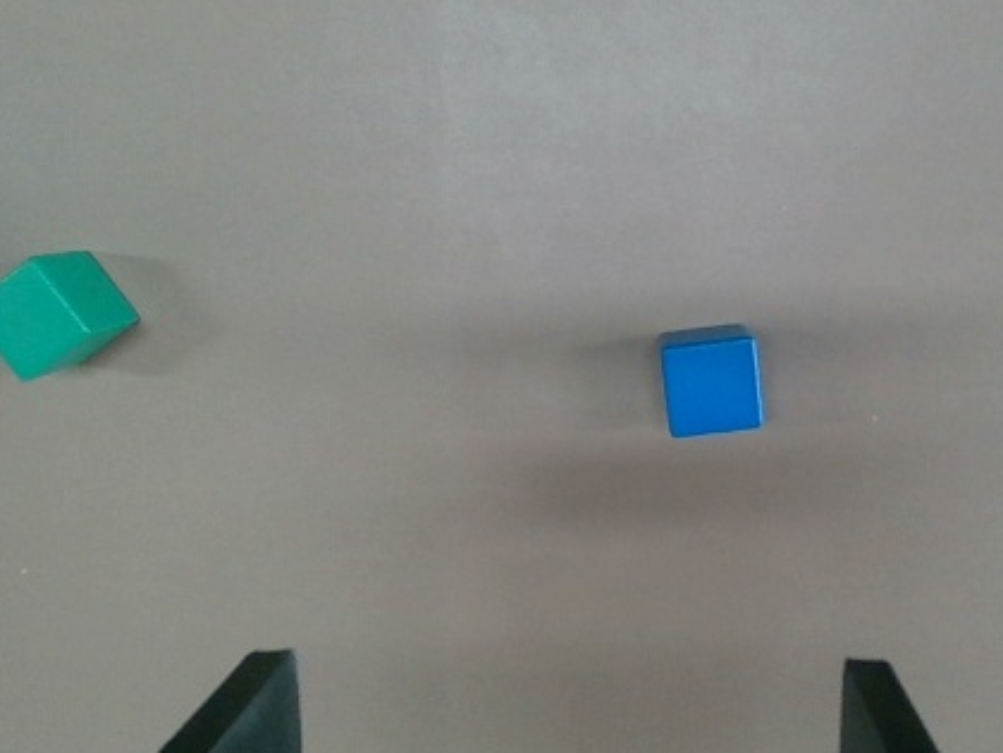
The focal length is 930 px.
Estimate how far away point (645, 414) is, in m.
0.538
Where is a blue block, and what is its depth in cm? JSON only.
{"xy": [710, 381], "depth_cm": 48.3}
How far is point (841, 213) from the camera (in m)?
0.518
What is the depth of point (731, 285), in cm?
52.5
